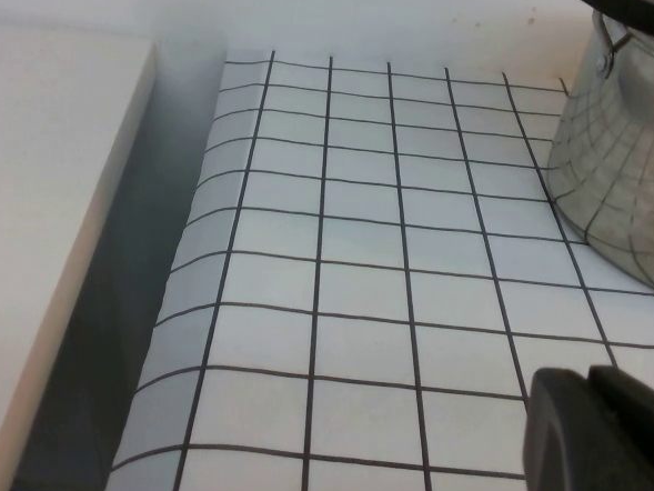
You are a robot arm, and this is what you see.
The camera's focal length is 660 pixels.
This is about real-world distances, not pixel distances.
[request] Any idea how far point [581, 33] is from point [385, 58]? Tell me briefly.
[reply] The distance is about 6.2 inches.
[request] what is distance between point [157, 179] and point [66, 280]
Tell me briefly.
[reply] ~11.9 inches
[request] How far is point [385, 58] beyond point [597, 124] as seen from the camera? Tell me briefly.
[reply] Estimated 8.2 inches.
[request] Tell me how far into the scene point [157, 179] sits, measured from the camera. Tell me briefly.
[reply] Point [157, 179] sits about 25.6 inches away.
[request] Which of these two is further from the camera: point [167, 424], point [66, 280]? Tell me briefly.
[reply] I'd go with point [66, 280].
[request] I want to know how far point [581, 33] is from the camera. Tell me briefly.
[reply] Somewhere near 21.2 inches.
[request] Give me the depth of point [414, 79]. Tell me briefly.
[reply] Roughly 21.3 inches.
